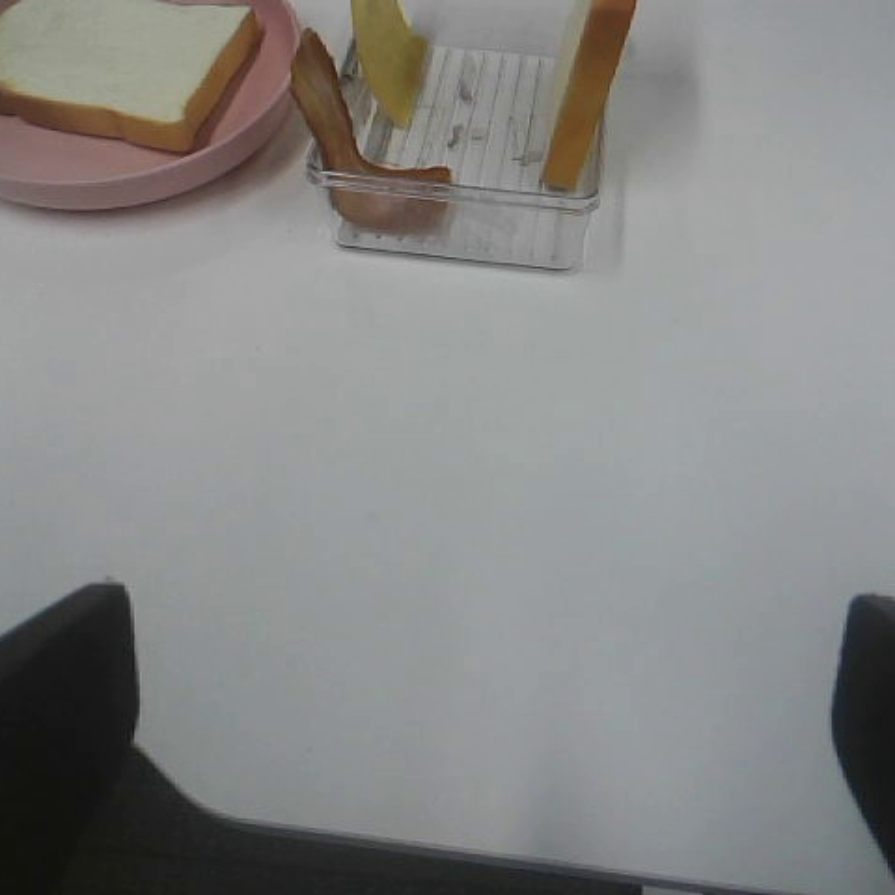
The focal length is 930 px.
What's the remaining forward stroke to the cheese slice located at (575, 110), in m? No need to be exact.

0.36 meters

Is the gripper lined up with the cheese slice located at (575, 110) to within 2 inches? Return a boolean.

false

